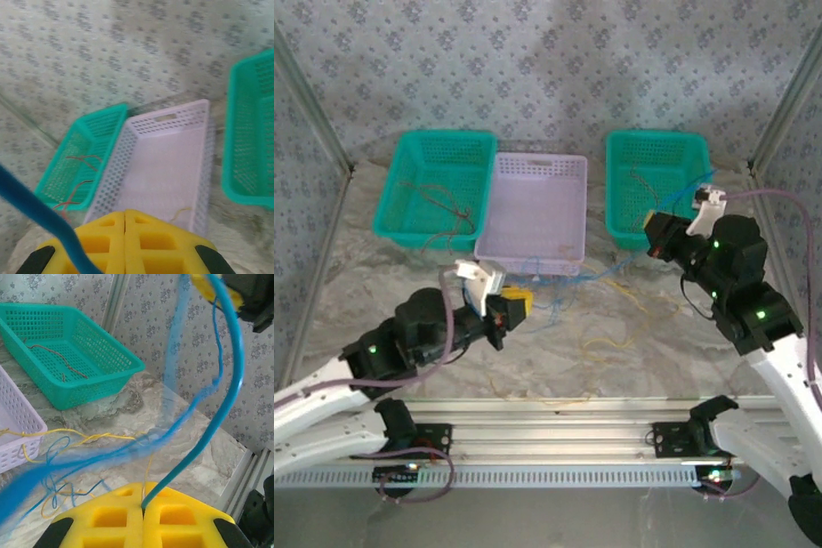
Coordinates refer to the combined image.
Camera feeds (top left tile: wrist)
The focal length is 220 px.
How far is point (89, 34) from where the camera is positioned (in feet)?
1.846

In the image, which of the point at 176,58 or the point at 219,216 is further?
the point at 176,58

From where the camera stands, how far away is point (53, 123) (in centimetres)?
89.1

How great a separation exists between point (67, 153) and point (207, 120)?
493mm

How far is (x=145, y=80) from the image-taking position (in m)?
0.638

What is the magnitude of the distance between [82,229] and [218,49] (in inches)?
21.70

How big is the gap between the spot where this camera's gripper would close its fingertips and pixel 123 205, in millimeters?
500

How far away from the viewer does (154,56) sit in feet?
1.885

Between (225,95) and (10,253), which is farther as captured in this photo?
(10,253)

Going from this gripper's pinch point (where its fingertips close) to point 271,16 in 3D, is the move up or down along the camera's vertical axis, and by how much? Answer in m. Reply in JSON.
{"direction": "up", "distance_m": 0.275}

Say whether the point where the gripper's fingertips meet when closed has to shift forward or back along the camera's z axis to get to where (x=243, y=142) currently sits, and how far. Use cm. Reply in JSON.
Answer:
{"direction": "forward", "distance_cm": 33.4}

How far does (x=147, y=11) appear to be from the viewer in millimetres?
493

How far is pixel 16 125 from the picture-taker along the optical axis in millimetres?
854

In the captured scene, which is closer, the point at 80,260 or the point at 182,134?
the point at 80,260

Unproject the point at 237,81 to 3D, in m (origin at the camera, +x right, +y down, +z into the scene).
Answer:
(0.217, -0.120, 0.498)

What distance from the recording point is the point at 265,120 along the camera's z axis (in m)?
0.507

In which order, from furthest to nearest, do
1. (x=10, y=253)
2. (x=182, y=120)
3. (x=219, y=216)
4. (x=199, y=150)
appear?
1. (x=10, y=253)
2. (x=182, y=120)
3. (x=199, y=150)
4. (x=219, y=216)

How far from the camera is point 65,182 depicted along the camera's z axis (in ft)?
2.453

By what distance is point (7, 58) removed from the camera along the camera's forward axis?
2.232ft

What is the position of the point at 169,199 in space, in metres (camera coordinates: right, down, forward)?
(0.072, 0.141, 0.512)

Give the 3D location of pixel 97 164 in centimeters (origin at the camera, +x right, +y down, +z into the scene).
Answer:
(-13.3, 9.2, 74.9)

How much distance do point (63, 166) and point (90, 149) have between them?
125 millimetres

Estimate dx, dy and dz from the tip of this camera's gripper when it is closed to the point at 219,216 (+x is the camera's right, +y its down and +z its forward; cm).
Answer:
(16.1, 11.5, 33.8)

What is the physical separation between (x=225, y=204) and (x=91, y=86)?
0.499 m

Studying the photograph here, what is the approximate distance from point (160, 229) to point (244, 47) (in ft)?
1.800

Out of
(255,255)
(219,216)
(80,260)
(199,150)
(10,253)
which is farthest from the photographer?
(10,253)

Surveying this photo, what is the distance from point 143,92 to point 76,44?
0.231m
